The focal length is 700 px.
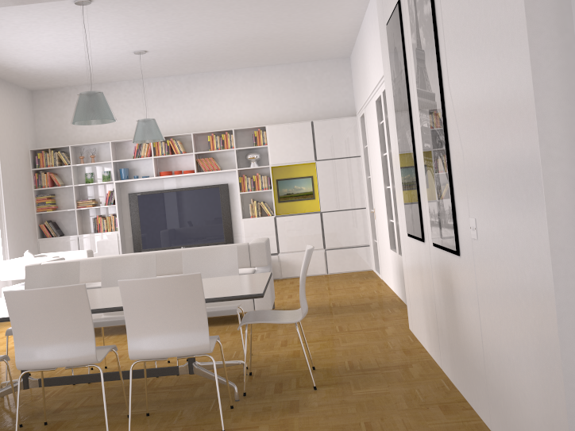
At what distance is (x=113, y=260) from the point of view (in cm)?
605

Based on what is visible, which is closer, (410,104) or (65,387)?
(410,104)

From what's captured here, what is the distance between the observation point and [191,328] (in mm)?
4042

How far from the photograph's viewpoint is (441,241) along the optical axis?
439 centimetres

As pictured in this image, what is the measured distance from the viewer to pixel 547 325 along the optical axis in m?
2.61

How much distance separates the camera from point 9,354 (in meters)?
7.09

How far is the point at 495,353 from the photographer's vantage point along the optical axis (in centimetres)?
343

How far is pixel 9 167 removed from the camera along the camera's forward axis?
10.6 metres

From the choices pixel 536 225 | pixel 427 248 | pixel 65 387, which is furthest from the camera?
pixel 65 387

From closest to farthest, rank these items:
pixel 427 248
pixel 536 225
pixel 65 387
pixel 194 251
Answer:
pixel 536 225 → pixel 427 248 → pixel 65 387 → pixel 194 251

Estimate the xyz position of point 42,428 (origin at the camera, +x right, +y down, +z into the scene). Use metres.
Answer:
(-1.55, 1.34, 4.48)

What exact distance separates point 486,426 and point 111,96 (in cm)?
941

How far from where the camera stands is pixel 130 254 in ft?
24.8

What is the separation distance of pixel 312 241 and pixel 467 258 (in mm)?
7520

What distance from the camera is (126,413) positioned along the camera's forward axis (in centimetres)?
463

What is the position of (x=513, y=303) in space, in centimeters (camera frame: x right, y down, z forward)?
(96, 37, 302)

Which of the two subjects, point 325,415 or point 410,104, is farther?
point 410,104

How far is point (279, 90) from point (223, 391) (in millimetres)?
7475

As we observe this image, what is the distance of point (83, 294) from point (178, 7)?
4.58 m

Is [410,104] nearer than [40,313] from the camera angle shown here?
No

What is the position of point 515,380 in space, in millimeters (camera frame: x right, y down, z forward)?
(996, 719, 3117)

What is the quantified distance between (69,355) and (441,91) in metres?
2.60

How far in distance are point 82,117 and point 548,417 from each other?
5467 millimetres
